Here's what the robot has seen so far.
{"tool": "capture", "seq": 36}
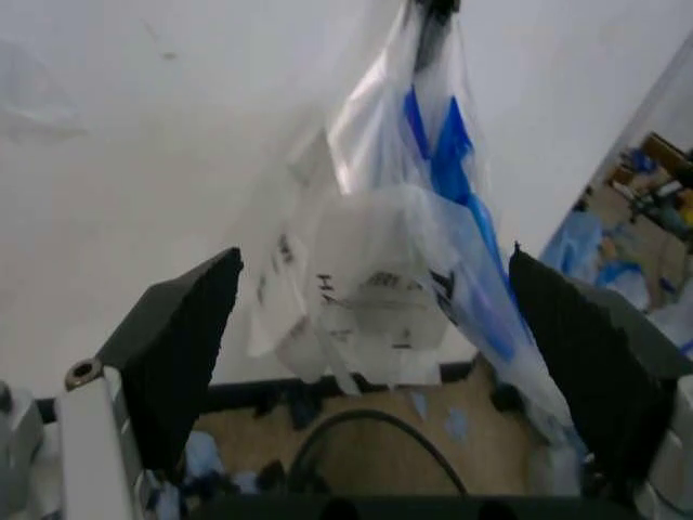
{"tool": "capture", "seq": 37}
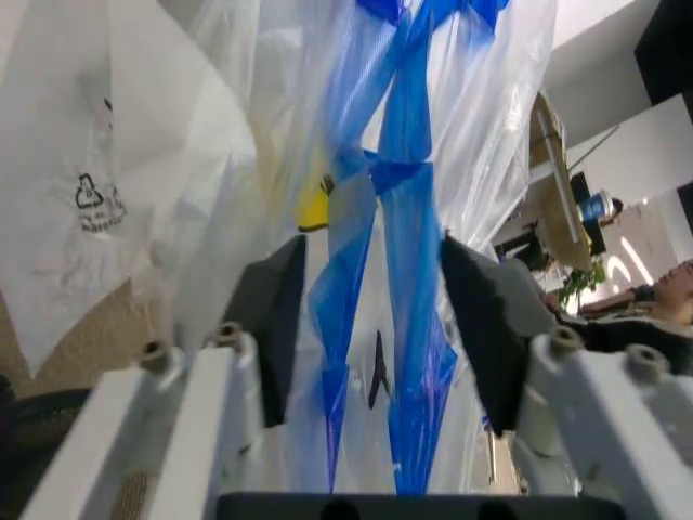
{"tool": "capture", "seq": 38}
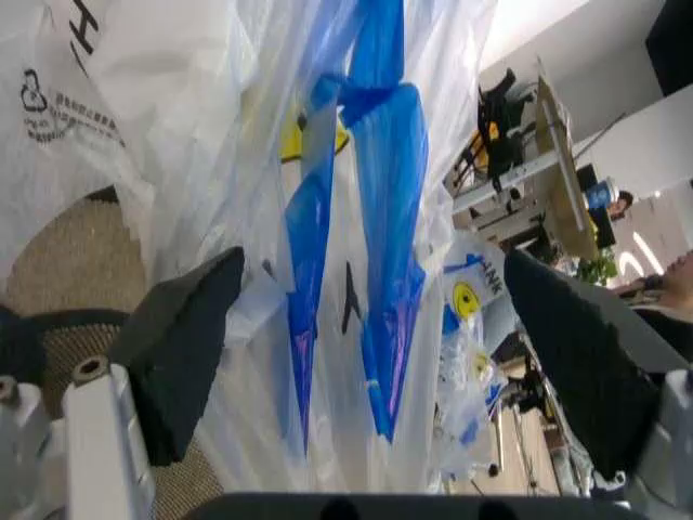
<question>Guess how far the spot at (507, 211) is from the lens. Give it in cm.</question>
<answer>262.9 cm.</answer>
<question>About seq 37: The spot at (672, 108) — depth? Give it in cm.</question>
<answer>426.7 cm.</answer>
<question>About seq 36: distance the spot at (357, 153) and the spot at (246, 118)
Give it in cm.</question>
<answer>12.6 cm.</answer>
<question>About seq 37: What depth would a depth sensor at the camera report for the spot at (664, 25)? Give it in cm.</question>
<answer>421.4 cm.</answer>
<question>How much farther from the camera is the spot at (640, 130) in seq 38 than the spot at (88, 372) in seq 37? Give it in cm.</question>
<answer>386.3 cm.</answer>
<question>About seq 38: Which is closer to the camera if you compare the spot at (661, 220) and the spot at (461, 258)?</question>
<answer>The spot at (461, 258).</answer>
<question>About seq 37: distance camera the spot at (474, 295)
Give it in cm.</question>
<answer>11.3 cm.</answer>
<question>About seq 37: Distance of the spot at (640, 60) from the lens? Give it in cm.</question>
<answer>458.7 cm.</answer>
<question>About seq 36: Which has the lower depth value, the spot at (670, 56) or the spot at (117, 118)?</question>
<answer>The spot at (117, 118).</answer>
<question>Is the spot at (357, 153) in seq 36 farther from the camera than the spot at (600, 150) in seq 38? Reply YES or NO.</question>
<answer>NO.</answer>
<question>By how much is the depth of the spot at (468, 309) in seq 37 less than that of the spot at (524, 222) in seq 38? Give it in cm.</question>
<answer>267.0 cm.</answer>
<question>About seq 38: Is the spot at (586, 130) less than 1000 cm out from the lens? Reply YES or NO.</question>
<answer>YES.</answer>
